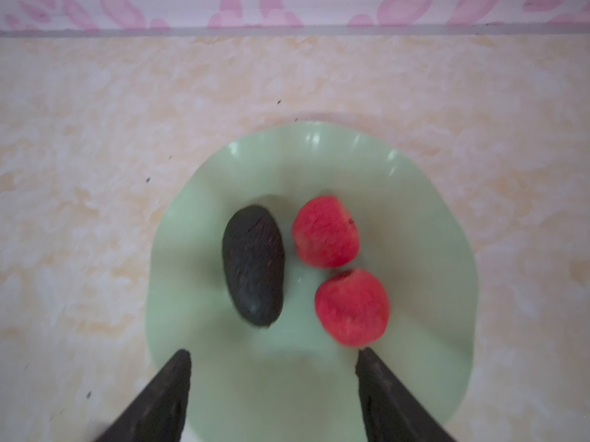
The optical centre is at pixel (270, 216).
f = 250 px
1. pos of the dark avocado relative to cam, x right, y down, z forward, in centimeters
[-1.4, 1.8, 19.2]
